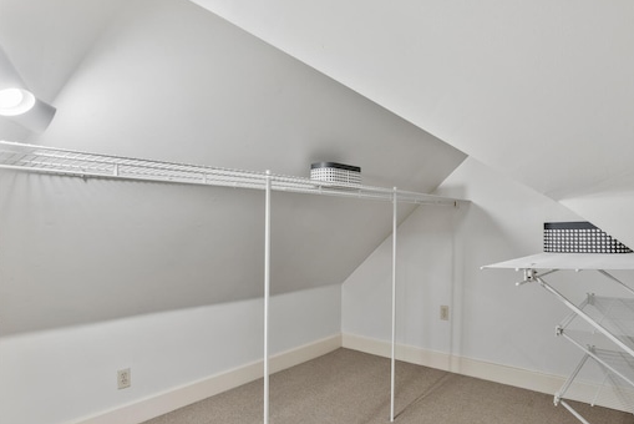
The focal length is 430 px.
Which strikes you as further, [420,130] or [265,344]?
[420,130]

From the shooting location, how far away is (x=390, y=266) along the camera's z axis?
3691 mm

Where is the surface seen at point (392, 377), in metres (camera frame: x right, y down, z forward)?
(0.45, 0.98, 2.50)

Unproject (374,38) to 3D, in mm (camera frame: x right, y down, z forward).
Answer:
(131, -390, 989)

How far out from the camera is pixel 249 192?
242cm

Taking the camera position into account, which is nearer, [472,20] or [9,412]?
[472,20]

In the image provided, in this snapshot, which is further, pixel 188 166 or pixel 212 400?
pixel 212 400

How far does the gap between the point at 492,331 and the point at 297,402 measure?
152cm

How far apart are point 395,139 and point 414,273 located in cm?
138

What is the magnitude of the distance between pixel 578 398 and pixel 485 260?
108 centimetres

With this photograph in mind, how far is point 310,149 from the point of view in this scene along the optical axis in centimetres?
229

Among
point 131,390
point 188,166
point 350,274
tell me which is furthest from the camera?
point 350,274

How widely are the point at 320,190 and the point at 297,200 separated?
0.45 meters

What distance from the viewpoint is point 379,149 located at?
2596 mm

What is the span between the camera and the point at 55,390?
2.18 metres

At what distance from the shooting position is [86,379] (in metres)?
2.29

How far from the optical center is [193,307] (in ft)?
9.13

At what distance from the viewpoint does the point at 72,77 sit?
1.42 metres

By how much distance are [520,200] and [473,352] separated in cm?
119

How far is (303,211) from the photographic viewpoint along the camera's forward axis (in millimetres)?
2767

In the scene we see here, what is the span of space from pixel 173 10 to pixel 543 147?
119 centimetres

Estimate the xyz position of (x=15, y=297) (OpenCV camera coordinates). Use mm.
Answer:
(-1327, 380, 1946)

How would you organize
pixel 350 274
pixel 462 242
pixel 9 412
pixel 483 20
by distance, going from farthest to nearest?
pixel 350 274
pixel 462 242
pixel 9 412
pixel 483 20
